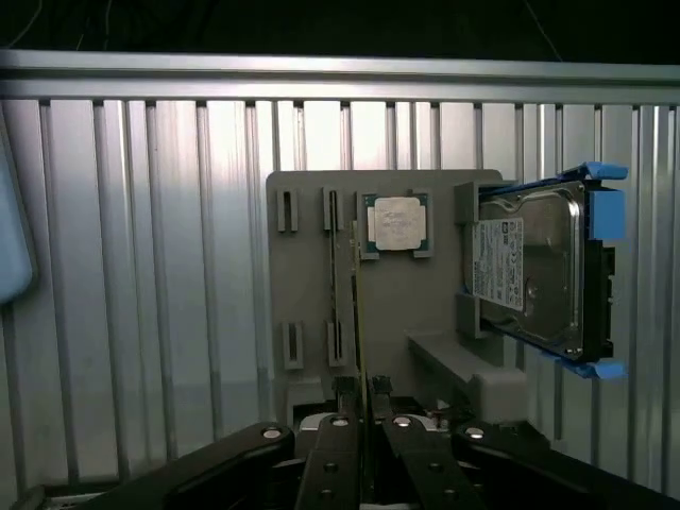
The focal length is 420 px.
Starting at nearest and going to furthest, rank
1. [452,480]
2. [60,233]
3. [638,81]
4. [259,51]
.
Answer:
[452,480] < [60,233] < [638,81] < [259,51]

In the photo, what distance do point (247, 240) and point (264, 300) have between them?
0.171 feet

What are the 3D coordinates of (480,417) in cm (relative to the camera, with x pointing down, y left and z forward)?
(8.8, -7.9, 23.3)

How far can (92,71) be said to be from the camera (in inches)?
12.78

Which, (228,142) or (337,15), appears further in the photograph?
(337,15)

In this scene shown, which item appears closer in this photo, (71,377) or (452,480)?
(452,480)

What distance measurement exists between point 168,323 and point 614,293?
41.2 cm

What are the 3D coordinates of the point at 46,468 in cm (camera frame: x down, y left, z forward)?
(16.9, 23.8, 33.6)

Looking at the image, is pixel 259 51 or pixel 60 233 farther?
pixel 259 51

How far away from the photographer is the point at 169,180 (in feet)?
1.11

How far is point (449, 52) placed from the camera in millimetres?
1145

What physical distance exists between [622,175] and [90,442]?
0.42 meters

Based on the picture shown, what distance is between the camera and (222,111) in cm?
34.3

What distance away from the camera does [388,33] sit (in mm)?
1119

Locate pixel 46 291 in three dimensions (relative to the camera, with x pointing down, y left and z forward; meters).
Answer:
(0.025, 0.232, 0.328)

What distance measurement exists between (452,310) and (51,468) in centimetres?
35.6

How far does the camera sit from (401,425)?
109mm

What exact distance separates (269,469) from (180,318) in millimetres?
275

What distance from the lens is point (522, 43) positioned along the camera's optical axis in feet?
3.86

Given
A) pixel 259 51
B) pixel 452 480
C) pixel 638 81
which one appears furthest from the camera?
pixel 259 51

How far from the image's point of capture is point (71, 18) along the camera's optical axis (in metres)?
1.01

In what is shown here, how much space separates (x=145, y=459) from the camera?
34.7cm

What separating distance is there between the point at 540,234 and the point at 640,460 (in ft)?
1.07
